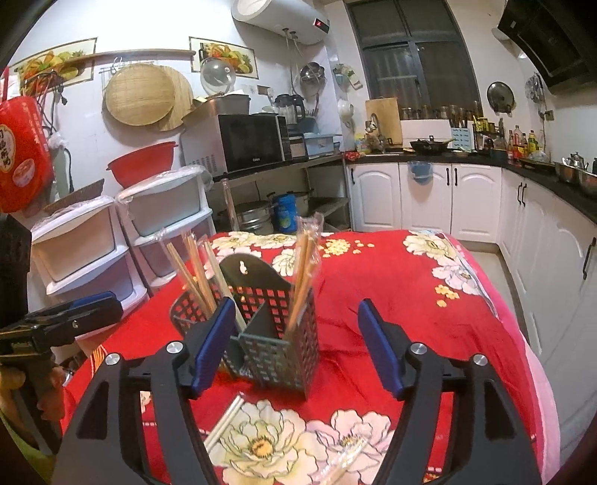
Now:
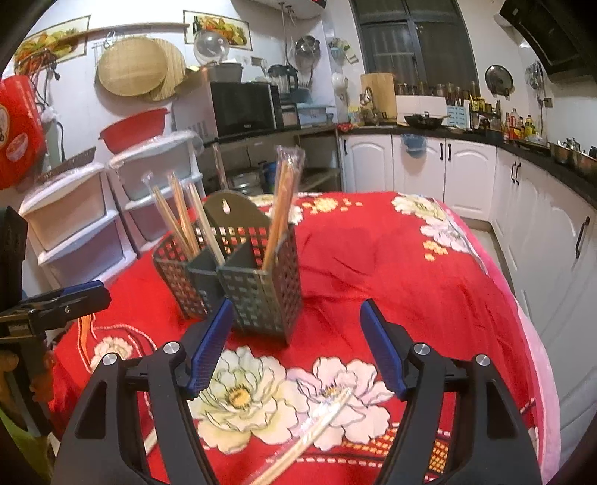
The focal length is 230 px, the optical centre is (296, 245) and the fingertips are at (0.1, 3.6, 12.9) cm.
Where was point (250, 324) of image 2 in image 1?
[270, 380]
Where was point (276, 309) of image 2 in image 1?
[296, 369]
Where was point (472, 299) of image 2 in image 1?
[482, 346]
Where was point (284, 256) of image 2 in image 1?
[304, 323]
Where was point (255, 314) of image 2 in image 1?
[275, 371]
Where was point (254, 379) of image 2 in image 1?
[275, 431]
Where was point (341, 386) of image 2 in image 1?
[358, 436]
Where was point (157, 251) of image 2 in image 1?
[174, 308]
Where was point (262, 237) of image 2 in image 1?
[281, 299]
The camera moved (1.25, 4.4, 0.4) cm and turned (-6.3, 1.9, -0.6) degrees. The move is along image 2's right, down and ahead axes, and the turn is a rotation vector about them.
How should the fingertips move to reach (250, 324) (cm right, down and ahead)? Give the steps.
Match in image 1: (270, 380)
Lens distortion: too large to triangulate
Depth by eye ≈ 26.1 cm
Right of the camera ≈ -5.5 cm
Down from the camera ≈ 9.5 cm
Offset = (right, down, depth) - fingertips = (-5.5, 9.5, 26.1) - (0.1, 3.6, 12.9) = (-5.6, 5.9, 13.2) cm
Between the fingers? no
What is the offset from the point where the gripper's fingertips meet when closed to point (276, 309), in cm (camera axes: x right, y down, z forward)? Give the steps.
Match in image 1: (296, 369)
Lens distortion: too large to triangulate
Depth by eye ≈ 23.1 cm
Right of the camera ≈ -2.1 cm
Down from the camera ≈ 6.7 cm
Offset = (right, down, depth) - fingertips = (-2.1, 6.7, 23.1) - (0.1, 3.6, 12.9) = (-2.2, 3.1, 10.2) cm
Between the fingers? no
